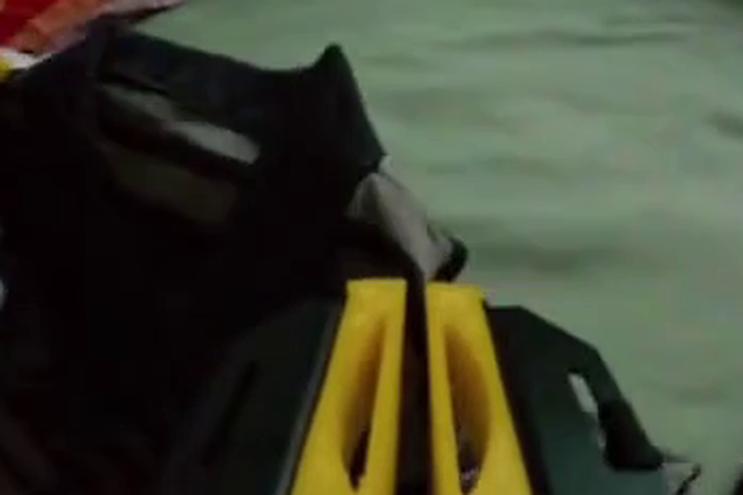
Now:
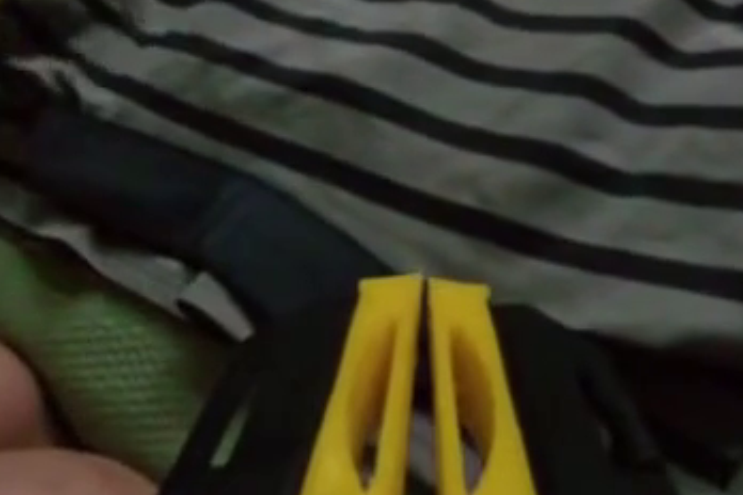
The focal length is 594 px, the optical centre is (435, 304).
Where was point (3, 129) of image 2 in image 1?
[0, 418]
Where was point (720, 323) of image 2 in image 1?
out of view
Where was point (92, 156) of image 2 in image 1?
[67, 486]
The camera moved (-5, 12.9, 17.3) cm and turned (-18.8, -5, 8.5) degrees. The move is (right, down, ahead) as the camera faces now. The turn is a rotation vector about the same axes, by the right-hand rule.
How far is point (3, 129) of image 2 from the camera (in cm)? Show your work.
In image 1: (0, 418)
Lens distortion: too large to triangulate
Depth: about 35.8 cm
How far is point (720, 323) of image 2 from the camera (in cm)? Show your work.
In image 1: out of view, so can't triangulate
Depth: about 21.2 cm
